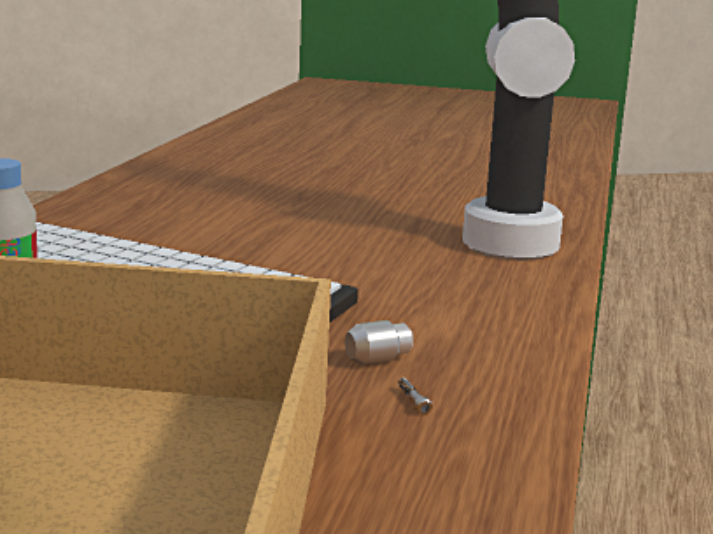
<question>Assess if the surface at (592, 146) is at a larger distance from the camera than the plug at (377, 342). (yes/no)</question>
<answer>yes</answer>
<question>Would you say the surface at (218, 477) is behind the surface at (379, 104), depth-wise, from the camera's view? (yes/no)</question>
<answer>no</answer>
<question>From this vantage point, how far off is the surface at (608, 170)? No need to be exact.</question>
<answer>118cm</answer>
<question>Any idea how far the surface at (212, 379) is from the surface at (125, 344)? No need to be exact.</question>
<answer>5cm</answer>
<question>Estimate how far from the lens the surface at (125, 344) is. No need to be exact.</question>
<answer>58cm</answer>
<question>Which has the larger distance to the camera, the surface at (603, 471) or the surface at (212, 379)?</question>
<answer>the surface at (603, 471)</answer>
<question>Measure the straight-line distance from the surface at (218, 477) to the plug at (377, 342). No need to be exact.</question>
<answer>16cm</answer>
